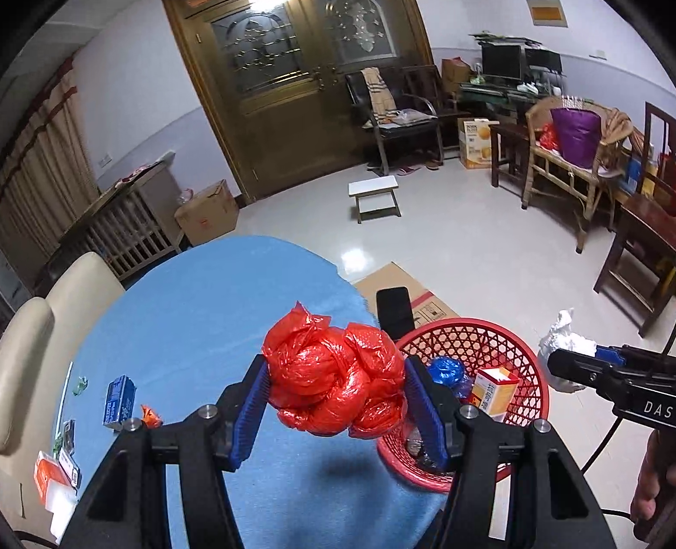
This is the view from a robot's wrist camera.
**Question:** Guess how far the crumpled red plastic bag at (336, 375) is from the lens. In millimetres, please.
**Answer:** 109 millimetres

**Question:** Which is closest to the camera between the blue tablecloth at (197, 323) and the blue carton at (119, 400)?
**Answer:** the blue carton

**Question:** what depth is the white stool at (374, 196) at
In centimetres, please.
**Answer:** 157.0 centimetres

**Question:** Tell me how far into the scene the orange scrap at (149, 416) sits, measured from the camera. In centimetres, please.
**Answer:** 26.4 centimetres

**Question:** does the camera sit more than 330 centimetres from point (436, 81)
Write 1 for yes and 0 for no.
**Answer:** 0

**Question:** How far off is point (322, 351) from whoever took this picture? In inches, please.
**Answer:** 4.3 inches

